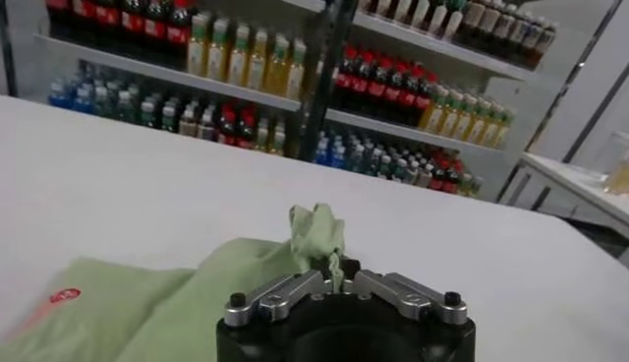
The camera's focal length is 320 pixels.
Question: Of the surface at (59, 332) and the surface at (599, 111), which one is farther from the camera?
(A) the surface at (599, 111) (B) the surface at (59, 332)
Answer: A

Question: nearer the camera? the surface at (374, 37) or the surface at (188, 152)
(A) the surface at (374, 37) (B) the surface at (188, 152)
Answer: B

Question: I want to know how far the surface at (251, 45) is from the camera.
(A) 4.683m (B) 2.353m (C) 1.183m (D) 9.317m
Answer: C

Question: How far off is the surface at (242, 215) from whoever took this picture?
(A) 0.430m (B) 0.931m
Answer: A

